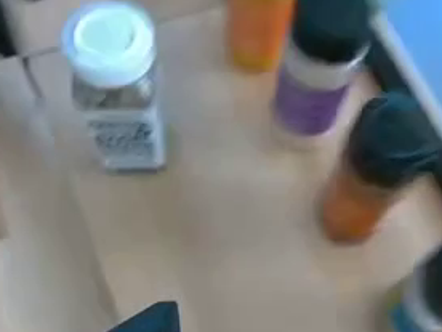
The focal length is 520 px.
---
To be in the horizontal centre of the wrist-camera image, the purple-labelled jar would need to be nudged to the left.
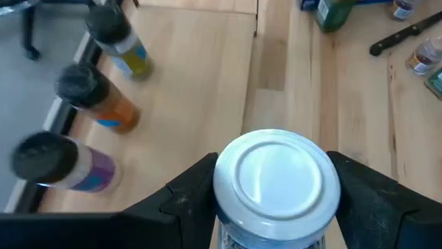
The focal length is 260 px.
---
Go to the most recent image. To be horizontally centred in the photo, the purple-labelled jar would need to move right.
